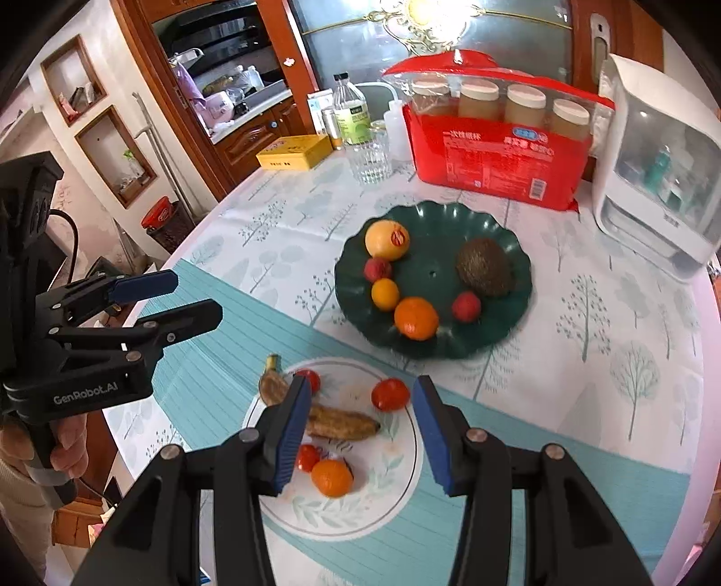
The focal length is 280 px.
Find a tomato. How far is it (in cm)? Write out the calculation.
Position in the image: (390, 393)
Edges: (385, 379), (395, 411)
Size in pixels = sqrt((395 - 385)**2 + (411 - 379)**2) = 34 px
True size ~ 3.2 cm
Distance from the camera = focal length * true size / size in pixels = 280 * 3.2 / 34 = 26.4 cm
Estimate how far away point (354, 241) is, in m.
0.365
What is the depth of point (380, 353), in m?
0.300
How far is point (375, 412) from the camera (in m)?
0.267
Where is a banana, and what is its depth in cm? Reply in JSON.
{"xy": [338, 424], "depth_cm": 23.9}
